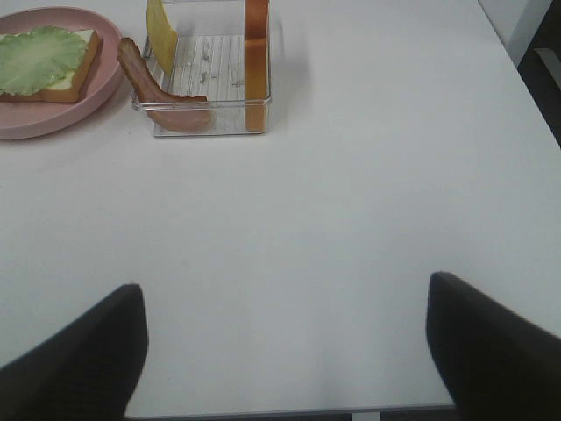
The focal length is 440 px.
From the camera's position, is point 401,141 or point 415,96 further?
point 415,96

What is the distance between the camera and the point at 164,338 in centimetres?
33.6

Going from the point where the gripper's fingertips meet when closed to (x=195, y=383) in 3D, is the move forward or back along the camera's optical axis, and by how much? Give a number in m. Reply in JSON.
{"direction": "forward", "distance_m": 0.196}

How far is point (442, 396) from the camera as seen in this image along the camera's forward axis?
1.021ft

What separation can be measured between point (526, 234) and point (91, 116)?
443mm

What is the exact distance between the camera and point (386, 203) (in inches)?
15.98

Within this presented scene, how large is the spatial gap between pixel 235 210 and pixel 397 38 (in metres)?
0.317

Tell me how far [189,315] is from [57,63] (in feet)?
1.043

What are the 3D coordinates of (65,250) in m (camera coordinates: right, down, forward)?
(-0.185, 0.048, 0.380)

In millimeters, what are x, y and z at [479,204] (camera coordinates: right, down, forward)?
(182, 9, 405)

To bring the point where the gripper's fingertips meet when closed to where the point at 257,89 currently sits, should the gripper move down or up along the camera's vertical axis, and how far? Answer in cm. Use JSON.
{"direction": "up", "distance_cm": 12.9}

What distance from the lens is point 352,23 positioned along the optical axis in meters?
0.568

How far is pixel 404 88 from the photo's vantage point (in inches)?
19.56

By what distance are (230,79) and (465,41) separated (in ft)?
0.961

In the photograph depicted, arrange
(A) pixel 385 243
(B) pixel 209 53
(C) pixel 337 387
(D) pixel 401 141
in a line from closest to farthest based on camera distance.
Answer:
(C) pixel 337 387, (A) pixel 385 243, (D) pixel 401 141, (B) pixel 209 53

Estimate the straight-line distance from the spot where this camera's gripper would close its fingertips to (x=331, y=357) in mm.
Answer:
228

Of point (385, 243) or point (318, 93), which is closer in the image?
point (385, 243)

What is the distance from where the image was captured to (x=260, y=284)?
1.182 ft

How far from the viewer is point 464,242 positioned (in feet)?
1.252

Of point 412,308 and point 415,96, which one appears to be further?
point 415,96

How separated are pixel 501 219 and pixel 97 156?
38.8 cm

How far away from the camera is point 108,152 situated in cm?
44.5

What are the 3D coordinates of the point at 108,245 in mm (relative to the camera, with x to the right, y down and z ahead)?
(-150, 43, 383)

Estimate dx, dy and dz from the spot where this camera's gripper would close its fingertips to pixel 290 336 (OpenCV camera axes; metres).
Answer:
(0.007, 0.077, 0.215)

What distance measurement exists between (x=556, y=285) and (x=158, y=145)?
0.381m

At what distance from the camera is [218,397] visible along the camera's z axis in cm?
31.1

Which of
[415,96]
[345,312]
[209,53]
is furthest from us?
[209,53]
